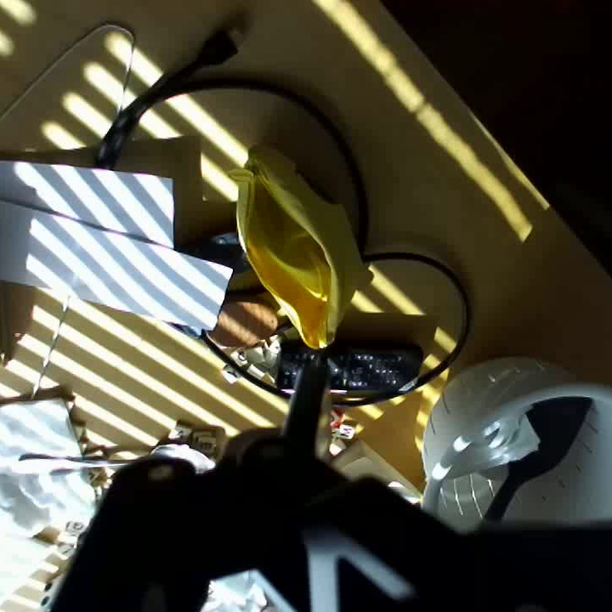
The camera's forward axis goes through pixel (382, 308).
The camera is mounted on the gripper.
Operator: Suppose the camera sits at the origin with axes x right, y down, z forward. Where, in cm, is the yellow pouch?
Robot: (-7.8, -6.3, 57.2)
Operator: Output the position of the black remote relative to the camera: x, y, z in cm, axes x right, y down, z forward.
Robot: (-1.5, 6.6, 67.7)
